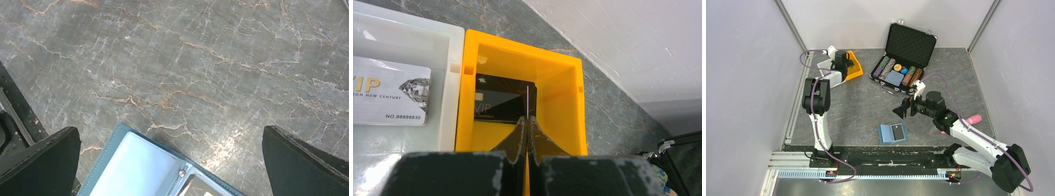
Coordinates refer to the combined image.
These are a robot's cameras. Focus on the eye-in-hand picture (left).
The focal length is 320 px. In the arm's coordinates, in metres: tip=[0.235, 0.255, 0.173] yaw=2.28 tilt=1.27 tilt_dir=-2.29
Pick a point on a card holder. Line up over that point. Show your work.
Card holder: at (120, 186)
Going straight down, the gripper lands at: (245, 170)
Error right in the picture ≈ -0.111 m
Error up in the picture ≈ -0.013 m
Picture right, in the arm's axes = (cos(yaw), sin(yaw)) = (cos(2.28), sin(2.28)) = (-0.651, 0.759)
Picture up, in the arm's axes = (-sin(yaw), cos(yaw)) = (-0.759, -0.651)
Move = error right * picture right + error up * picture up = -0.111 * (-0.651, 0.759) + (-0.013) * (-0.759, -0.651) = (0.082, -0.076) m
New position = tip + move = (0.235, 0.255) + (0.082, -0.076) = (0.317, 0.179) m
Distance to move = sqrt(0.082^2 + (-0.076)^2) = 0.112 m
Lined up already (within 0.02 m)? 0.112 >= 0.02, so no
